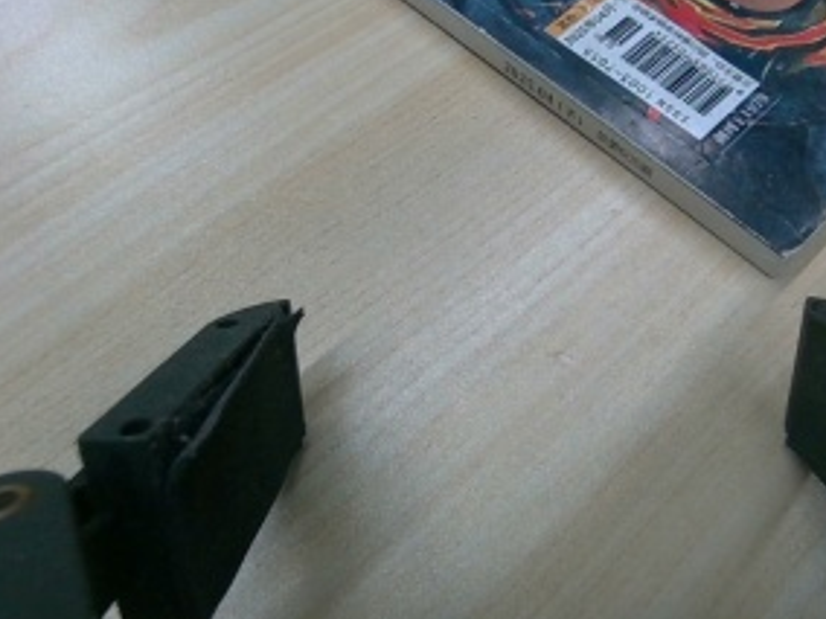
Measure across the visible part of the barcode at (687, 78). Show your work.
Real size ≈ 2.0 cm
Opposite edges: (637, 44), (721, 102)
Size in pixels = sqrt((721 - 637)^2 + (102 - 44)^2) = 102 px
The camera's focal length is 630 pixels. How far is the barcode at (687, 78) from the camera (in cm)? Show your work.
Distance from the camera = focal length * real size / size in pixels = 630 * 2.0 / 102 = 12.4 cm
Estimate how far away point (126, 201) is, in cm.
12.0
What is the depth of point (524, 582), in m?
0.092
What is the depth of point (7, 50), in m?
0.136
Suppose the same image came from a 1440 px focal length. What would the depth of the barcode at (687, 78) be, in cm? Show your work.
Distance from the camera = focal length * real size / size in pixels = 1440 * 2.0 / 102 = 28.2 cm
